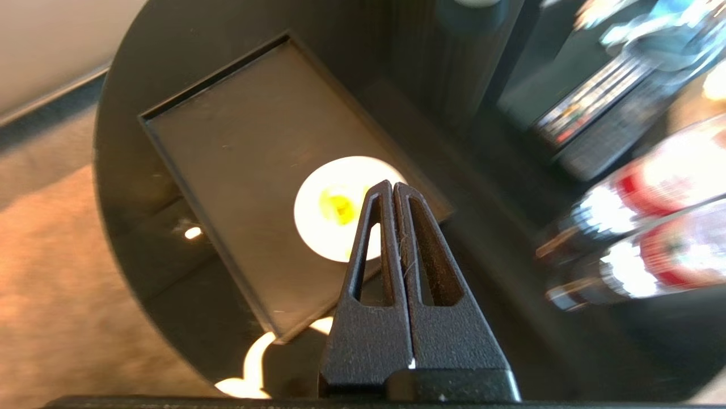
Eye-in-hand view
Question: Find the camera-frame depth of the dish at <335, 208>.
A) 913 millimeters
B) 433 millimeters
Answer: B

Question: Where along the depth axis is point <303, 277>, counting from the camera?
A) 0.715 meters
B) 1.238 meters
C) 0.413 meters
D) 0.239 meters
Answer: C

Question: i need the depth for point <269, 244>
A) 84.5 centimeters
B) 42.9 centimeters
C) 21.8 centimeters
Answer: B

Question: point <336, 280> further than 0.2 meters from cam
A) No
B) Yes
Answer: B

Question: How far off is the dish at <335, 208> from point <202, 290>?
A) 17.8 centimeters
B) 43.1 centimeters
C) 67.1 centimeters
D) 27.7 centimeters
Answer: A

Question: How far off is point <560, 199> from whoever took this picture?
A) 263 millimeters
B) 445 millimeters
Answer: B

